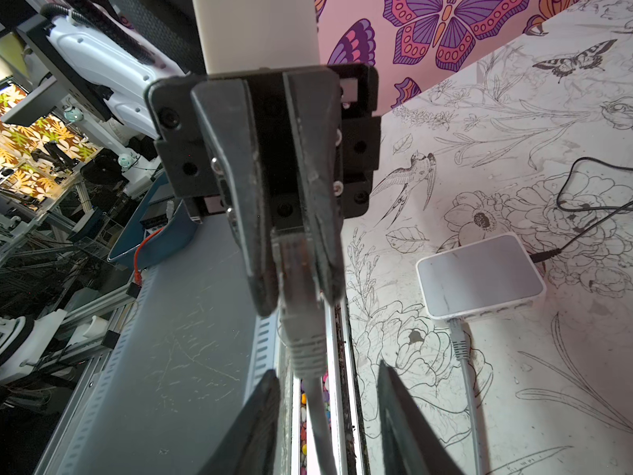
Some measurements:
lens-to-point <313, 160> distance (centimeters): 7.5
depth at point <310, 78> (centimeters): 9.5
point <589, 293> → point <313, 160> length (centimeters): 29.0
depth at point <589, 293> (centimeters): 22.5
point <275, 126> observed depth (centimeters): 11.5
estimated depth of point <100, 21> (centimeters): 26.1
